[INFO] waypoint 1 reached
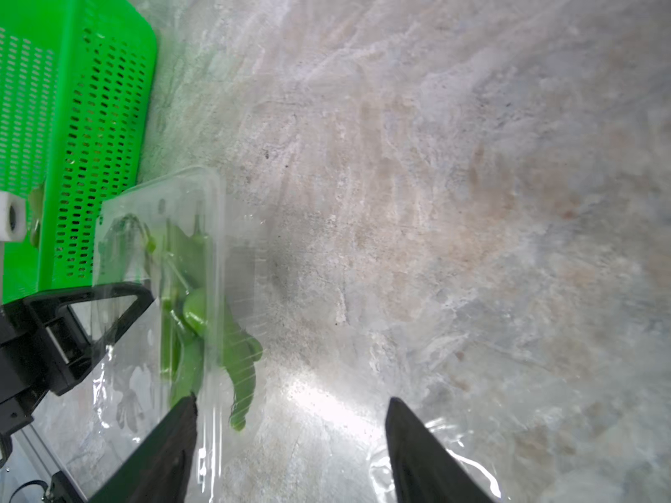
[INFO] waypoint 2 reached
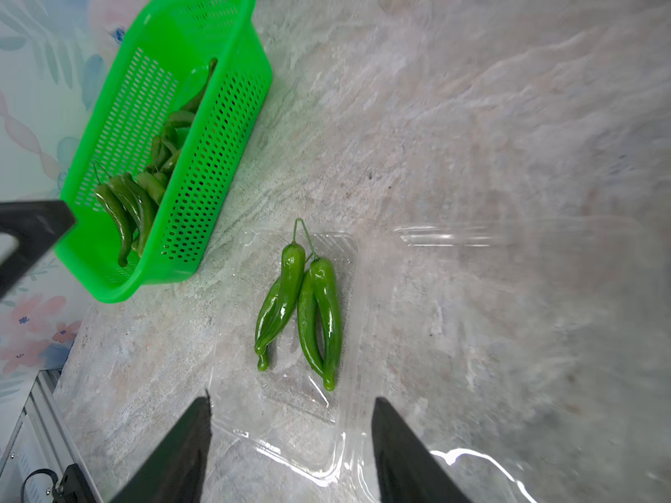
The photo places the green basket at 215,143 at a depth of 0.305 m.
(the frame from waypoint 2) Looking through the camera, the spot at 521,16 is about 0.273 m away.
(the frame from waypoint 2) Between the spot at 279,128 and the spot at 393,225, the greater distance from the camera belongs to the spot at 279,128.
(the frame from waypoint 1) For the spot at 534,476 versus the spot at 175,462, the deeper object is the spot at 534,476.
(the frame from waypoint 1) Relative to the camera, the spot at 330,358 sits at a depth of 0.223 m.
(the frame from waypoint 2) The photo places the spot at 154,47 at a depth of 0.401 m.
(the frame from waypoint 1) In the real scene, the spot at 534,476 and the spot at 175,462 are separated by 0.198 m, point to point.
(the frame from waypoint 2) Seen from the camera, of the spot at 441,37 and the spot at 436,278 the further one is the spot at 441,37.
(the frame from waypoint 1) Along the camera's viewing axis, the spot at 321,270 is 0.227 m out.
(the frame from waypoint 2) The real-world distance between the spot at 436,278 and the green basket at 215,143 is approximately 0.263 m.
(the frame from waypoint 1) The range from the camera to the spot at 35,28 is 0.319 m.
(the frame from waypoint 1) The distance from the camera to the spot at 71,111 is 0.218 m.
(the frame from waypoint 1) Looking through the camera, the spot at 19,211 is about 0.174 m away.
